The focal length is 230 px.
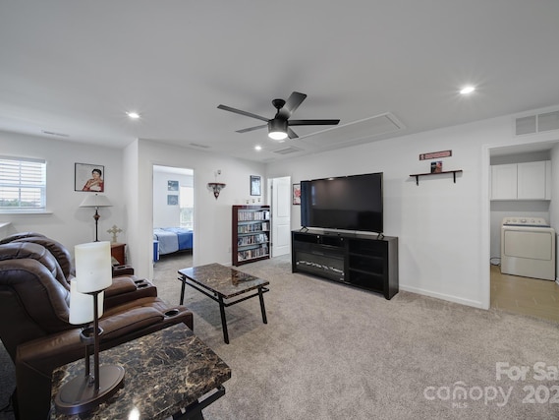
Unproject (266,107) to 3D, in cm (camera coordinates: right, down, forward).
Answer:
(-14, -116, 264)

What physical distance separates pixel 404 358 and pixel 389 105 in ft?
8.36

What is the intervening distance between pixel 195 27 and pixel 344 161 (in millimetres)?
3375

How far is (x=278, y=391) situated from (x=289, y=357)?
0.38 m

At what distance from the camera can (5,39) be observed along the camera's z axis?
63.8 inches

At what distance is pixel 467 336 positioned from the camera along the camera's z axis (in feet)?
7.66

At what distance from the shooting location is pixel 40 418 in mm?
1275

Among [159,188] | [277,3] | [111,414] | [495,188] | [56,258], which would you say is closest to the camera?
[111,414]

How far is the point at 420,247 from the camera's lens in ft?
11.4

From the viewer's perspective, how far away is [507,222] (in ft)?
14.9

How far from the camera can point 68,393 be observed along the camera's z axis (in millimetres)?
889

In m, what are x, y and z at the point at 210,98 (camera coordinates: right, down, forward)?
(-0.72, -1.18, 2.48)

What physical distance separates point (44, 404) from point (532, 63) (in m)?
3.95

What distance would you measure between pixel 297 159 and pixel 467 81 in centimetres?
339

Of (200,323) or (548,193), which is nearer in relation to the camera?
(200,323)

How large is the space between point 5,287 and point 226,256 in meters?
3.97

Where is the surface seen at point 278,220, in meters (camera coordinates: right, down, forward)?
(-0.01, 0.28, 6.12)

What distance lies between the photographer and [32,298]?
1.32 meters

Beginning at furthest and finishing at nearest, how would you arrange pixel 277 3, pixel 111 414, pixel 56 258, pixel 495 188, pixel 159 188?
pixel 159 188
pixel 495 188
pixel 56 258
pixel 277 3
pixel 111 414

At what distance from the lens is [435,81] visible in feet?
6.83

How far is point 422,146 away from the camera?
3435mm

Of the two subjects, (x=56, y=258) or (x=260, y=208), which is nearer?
(x=56, y=258)
